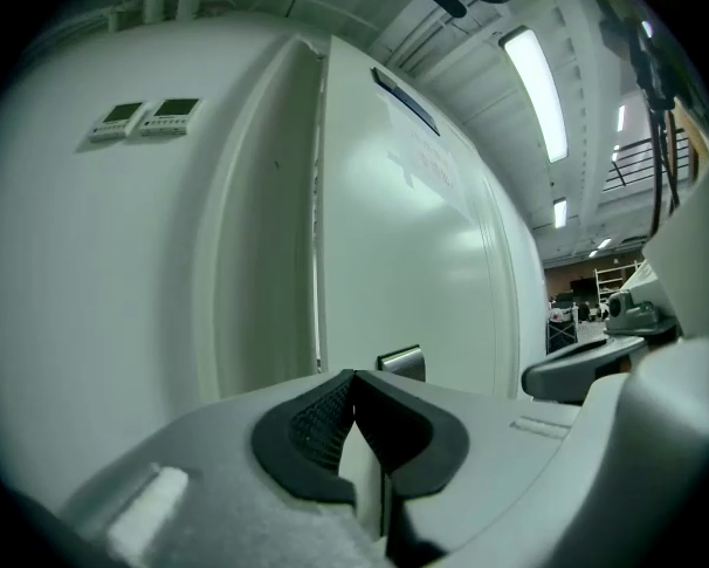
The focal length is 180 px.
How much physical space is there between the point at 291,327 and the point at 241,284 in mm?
67

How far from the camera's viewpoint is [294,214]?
199mm

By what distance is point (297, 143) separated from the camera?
0.22 m

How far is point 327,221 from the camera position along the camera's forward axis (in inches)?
6.03

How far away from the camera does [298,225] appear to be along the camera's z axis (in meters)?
0.20

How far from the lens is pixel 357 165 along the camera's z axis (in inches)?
7.51

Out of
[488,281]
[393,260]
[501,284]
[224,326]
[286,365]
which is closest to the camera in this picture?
[224,326]

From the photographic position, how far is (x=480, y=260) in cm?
42.1

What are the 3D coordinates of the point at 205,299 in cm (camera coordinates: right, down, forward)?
(-13.6, 1.4, 13.1)

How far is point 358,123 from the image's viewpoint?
0.21m

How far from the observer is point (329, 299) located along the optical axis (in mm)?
144

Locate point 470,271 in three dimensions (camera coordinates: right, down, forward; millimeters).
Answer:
(263, -29, 359)

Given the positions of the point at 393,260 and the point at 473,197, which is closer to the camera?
the point at 393,260

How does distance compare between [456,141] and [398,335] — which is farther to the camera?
[456,141]

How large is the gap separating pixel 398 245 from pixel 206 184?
23.4 cm

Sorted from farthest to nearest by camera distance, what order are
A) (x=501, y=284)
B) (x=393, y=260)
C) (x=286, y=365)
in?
1. (x=501, y=284)
2. (x=393, y=260)
3. (x=286, y=365)

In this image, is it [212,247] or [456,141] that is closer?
[212,247]

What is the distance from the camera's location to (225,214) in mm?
152

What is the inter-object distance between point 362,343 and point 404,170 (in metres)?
0.27

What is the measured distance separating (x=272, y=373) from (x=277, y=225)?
0.520 feet

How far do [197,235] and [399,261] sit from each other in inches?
8.65

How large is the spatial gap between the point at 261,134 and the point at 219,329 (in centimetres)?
25.9

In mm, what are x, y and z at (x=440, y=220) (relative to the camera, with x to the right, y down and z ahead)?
(159, -117, 298)
